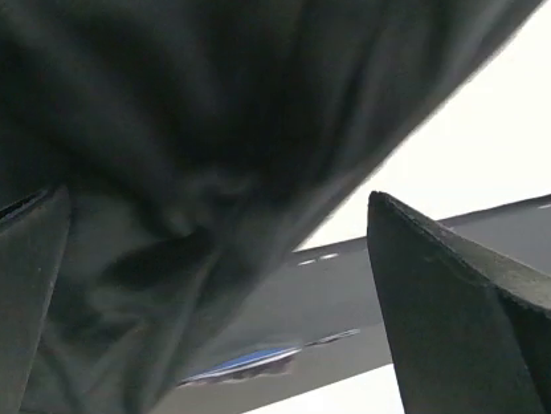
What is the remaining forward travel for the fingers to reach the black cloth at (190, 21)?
Around 31 mm to go.
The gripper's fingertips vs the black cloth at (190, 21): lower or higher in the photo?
In the photo, the gripper's fingertips appear lower than the black cloth at (190, 21).
